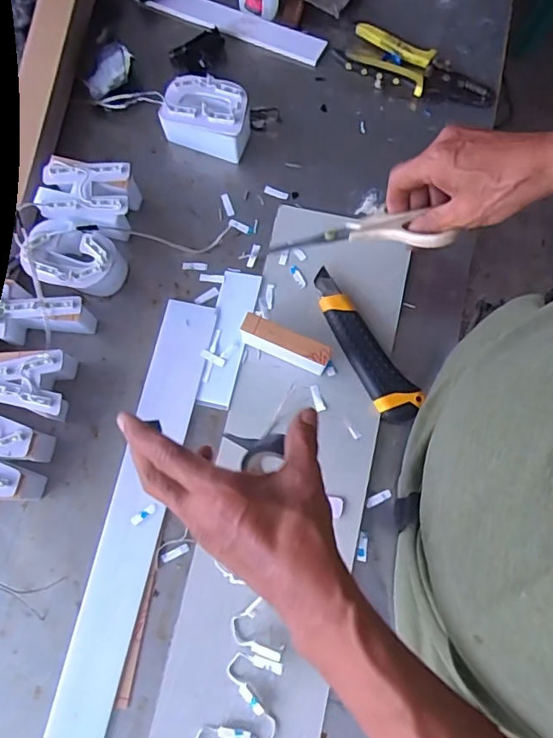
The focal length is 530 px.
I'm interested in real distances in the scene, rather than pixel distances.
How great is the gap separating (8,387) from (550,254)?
1259 mm

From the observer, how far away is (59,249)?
0.499 meters

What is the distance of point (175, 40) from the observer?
1.949 feet

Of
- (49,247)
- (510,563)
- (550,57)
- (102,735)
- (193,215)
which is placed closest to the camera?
(510,563)

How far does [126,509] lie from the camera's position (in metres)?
0.472

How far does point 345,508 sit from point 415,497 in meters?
0.100

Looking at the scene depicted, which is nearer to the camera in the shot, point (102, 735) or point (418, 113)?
point (102, 735)

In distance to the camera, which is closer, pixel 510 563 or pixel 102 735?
pixel 510 563

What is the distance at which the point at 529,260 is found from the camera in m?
1.310

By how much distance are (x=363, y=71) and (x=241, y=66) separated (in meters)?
0.134

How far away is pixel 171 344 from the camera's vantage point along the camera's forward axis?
0.508 meters

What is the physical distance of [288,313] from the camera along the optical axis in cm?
51.4

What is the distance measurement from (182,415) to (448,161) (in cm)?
30.9

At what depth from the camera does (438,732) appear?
27.1cm

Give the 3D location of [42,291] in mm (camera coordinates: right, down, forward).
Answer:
(-215, -71, 486)

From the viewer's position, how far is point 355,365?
49.5 cm

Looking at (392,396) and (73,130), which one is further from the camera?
(73,130)

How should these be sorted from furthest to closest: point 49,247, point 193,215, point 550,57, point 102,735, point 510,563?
point 550,57
point 193,215
point 49,247
point 102,735
point 510,563

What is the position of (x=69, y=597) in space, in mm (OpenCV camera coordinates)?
(-182, 200, 462)

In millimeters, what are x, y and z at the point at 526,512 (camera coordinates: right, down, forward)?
(123, 71, 261)

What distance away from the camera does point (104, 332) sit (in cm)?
52.5

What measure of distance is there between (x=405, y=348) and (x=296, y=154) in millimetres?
242

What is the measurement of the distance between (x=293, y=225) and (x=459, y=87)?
0.237m
